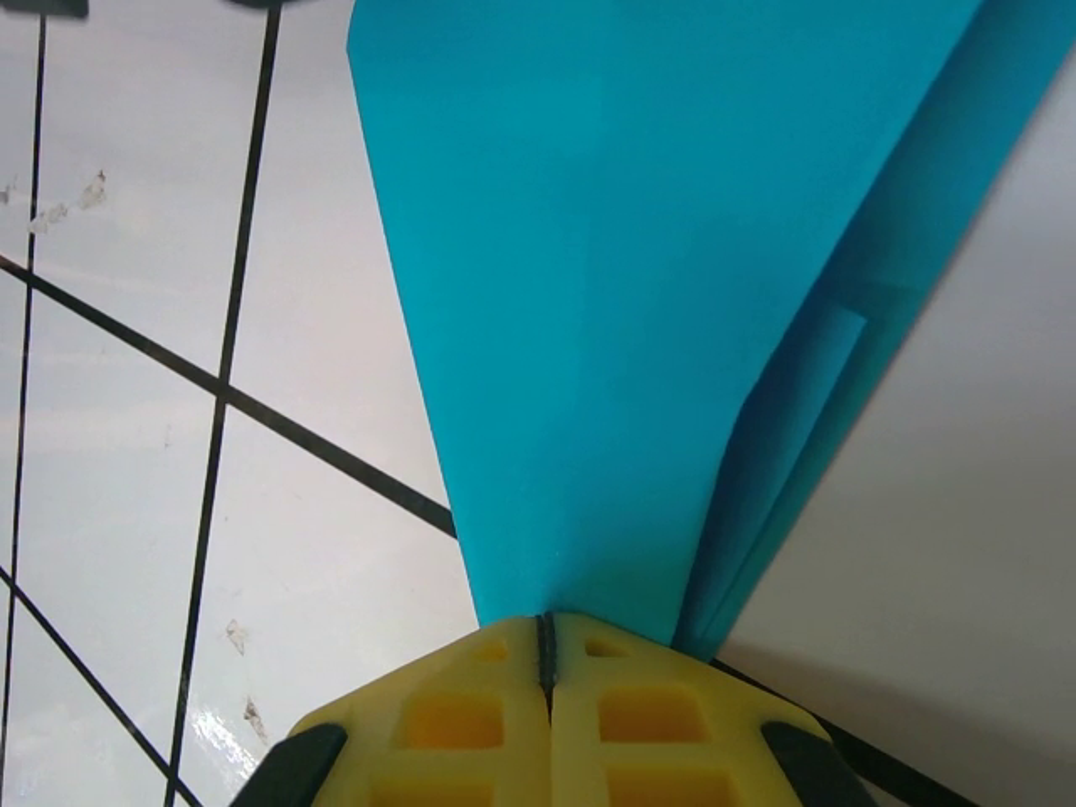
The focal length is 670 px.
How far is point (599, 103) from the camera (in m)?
0.08
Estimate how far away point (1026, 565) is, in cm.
6.4
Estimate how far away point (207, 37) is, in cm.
13.1
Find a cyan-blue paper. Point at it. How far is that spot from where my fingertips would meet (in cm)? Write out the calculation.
Where the fingertips would meet: at (552, 655), depth: about 9.3 cm
Cyan-blue paper: at (891, 256), depth: about 6.5 cm
Ahead = object depth - fingertip depth = 6.5 - 9.3 = -2.8 cm
Right of the fingertips: about 3.3 cm
Down from the fingertips: about -5.0 cm
Straight-line distance = sqrt(ahead^2 + right^2 + down^2) = sqrt((-2.8)^2 + 3.3^2 + (-5.0)^2) = 6.6 cm
